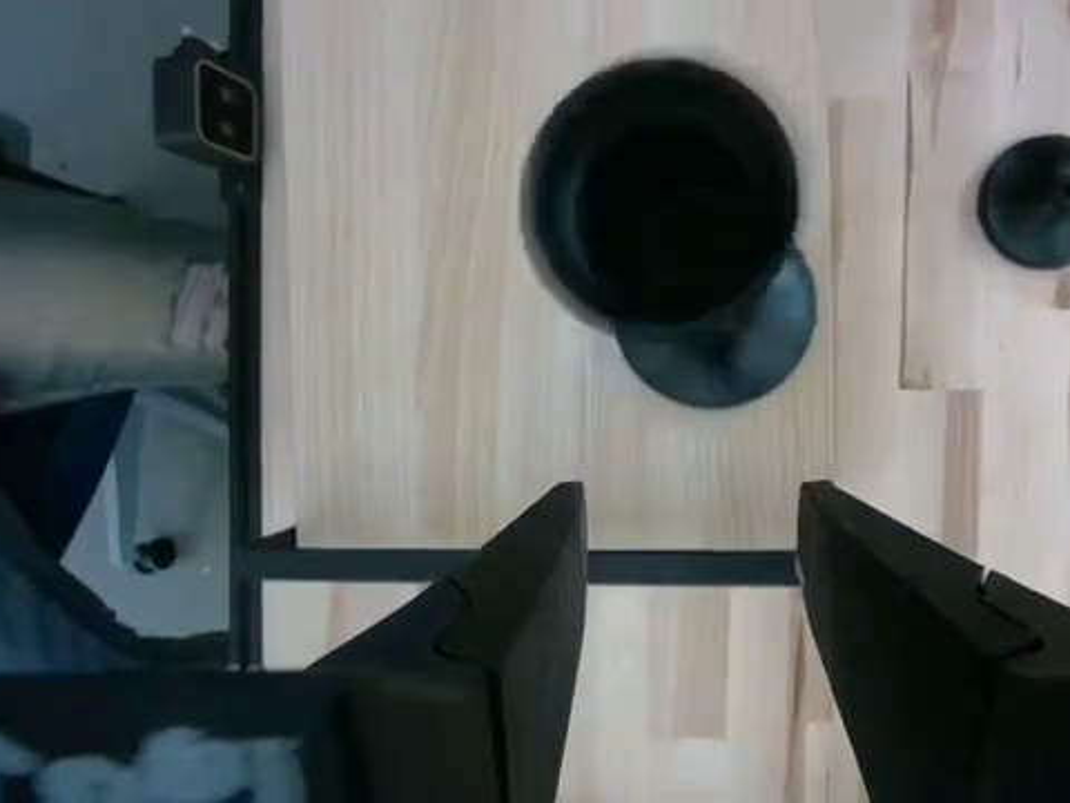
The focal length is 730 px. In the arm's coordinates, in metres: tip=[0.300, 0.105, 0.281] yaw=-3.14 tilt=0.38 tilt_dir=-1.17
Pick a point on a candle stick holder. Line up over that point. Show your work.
Candle stick holder: pixel (1051, 197)
Where the gripper would land: (732, 449)
Offset right in the image ≈ 0.155 m
Offset up in the image ≈ 0.119 m
Image right, in the arm's axes = (cos(yaw), sin(yaw)) = (cos(-3.14), sin(-3.14)) = (-1.000, -0.002)
Image up, in the arm's axes = (-sin(yaw), cos(yaw)) = (0.002, -1.000)
Move = offset right × image right + offset up × image up = 0.155 × (-1.000, -0.002) + 0.119 × (0.002, -1.000) = (-0.155, -0.119) m
Goal = tip + move = (0.300, 0.105) + (-0.155, -0.119) = (0.145, -0.014) m
Distance to move = √((-0.155)² + (-0.119)²) = 0.195 m
Lined up before moving (within 0.02 m)? 0.195 ≥ 0.02, so no
